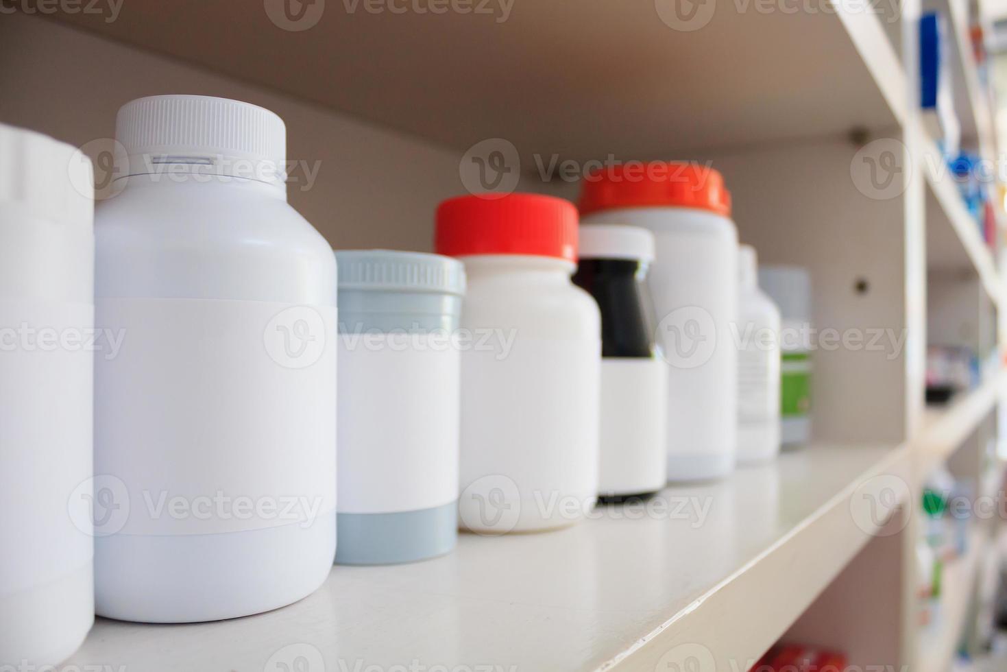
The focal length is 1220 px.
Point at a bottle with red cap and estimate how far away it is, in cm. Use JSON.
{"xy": [524, 363], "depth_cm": 38.7}
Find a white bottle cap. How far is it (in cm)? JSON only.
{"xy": [203, 136], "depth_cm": 30.2}
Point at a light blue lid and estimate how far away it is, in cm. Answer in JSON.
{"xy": [399, 290], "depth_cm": 34.3}
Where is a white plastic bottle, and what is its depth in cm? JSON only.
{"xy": [212, 369], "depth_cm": 29.1}
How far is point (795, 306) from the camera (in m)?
0.660
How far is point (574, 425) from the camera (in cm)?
39.6
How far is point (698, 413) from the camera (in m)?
0.497
